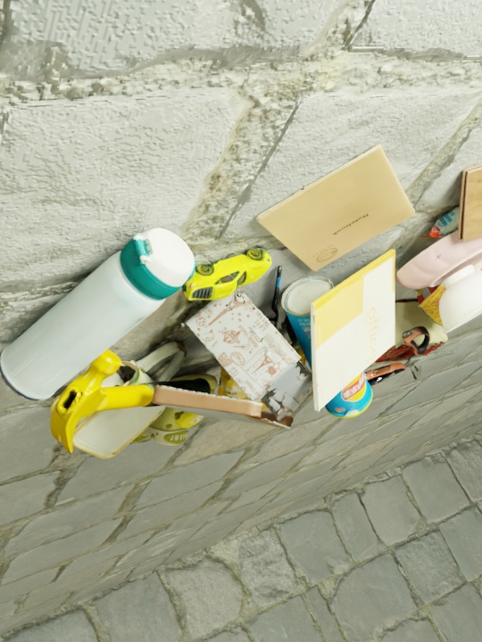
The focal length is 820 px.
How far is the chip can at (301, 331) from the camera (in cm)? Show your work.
Opposite edges: (299, 278), (353, 418)
Real size across the line of sight ~ 19.9 cm
Apparent size = sqrt((353 - 299)**2 + (418 - 278)**2) = 150 px
Depth = focal length * real size / apparent size = 820 * 19.9 / 150 = 108.8 cm
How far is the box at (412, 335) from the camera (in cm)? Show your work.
Opposite edges: (376, 362), (447, 336)
Real size across the line of sight ~ 12.3 cm
Apparent size = sqrt((447 - 376)**2 + (362 - 336)**2) = 76 px
Depth = focal length * real size / apparent size = 820 * 12.3 / 76 = 132.7 cm
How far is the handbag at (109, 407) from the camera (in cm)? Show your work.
Opposite edges: (65, 450), (180, 343)
Real size across the line of sight ~ 20.1 cm
Apparent size = sqrt((180 - 65)**2 + (450 - 343)**2) = 157 px
Depth = focal length * real size / apparent size = 820 * 20.1 / 157 = 105.0 cm
